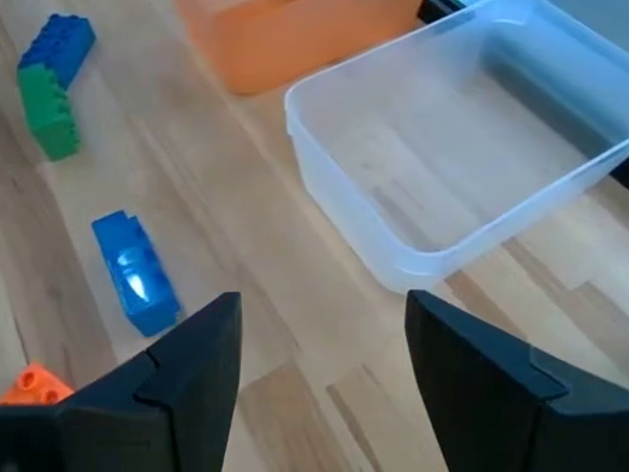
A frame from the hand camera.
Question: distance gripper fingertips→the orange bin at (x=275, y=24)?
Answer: 25 centimeters

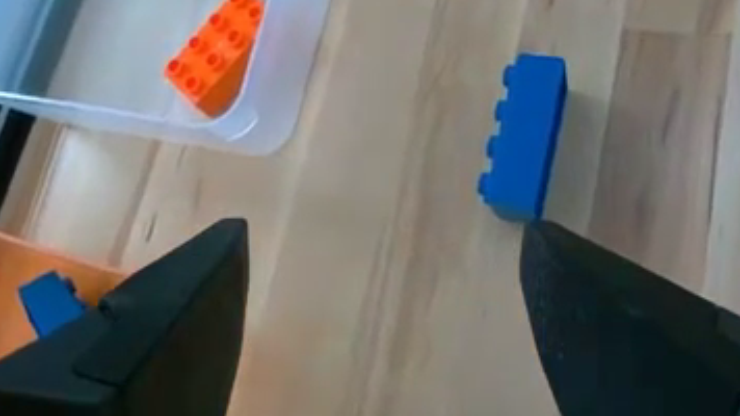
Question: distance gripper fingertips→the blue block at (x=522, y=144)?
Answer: 17 centimeters

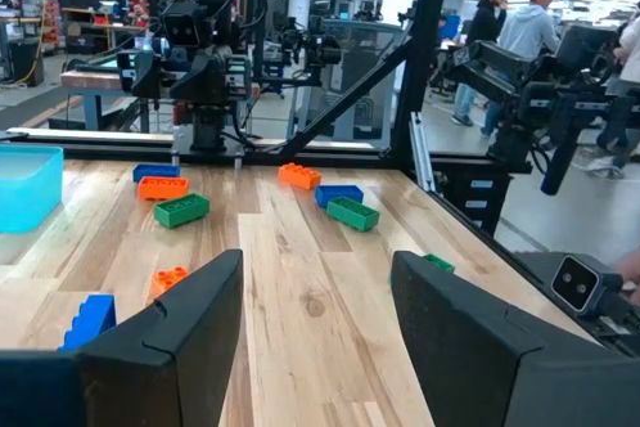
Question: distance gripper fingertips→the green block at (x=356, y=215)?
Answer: 44 centimeters

